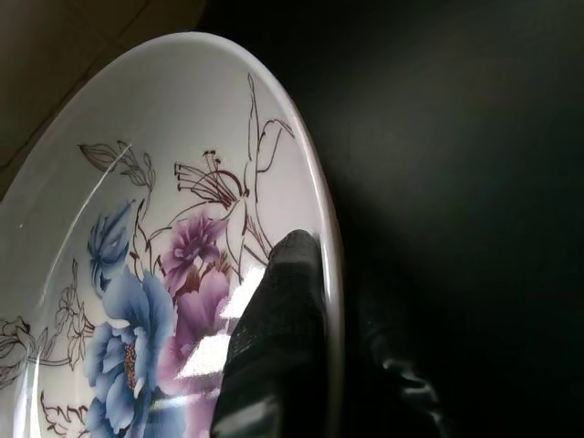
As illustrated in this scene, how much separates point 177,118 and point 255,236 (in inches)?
2.58

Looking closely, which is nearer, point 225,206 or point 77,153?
point 225,206

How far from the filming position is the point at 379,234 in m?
0.111

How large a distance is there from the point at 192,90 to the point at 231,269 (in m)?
0.069

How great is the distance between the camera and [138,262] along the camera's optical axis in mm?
156

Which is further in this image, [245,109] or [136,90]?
[136,90]

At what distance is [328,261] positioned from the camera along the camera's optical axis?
2.80 inches

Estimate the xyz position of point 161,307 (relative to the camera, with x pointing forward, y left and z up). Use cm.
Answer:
(13.8, 4.9, -3.5)

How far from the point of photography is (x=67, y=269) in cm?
19.1

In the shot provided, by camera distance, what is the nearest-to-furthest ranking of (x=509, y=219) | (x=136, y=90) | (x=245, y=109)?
(x=509, y=219) → (x=245, y=109) → (x=136, y=90)

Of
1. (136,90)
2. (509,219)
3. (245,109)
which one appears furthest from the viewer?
(136,90)

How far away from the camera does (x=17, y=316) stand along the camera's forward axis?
7.38 inches

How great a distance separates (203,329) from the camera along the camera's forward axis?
12.1 centimetres

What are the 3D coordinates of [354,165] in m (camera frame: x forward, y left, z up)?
(0.122, -0.021, 0.016)

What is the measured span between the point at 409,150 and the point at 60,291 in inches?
7.15

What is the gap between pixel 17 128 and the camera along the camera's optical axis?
0.757 ft

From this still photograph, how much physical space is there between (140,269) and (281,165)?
0.268 feet

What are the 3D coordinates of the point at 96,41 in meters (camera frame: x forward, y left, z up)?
(0.232, 0.123, 0.108)

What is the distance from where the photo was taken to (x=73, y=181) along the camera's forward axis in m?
0.185

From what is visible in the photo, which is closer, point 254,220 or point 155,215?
point 254,220

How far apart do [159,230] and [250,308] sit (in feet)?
0.314

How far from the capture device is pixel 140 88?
152 millimetres

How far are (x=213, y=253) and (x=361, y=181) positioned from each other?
0.184 feet
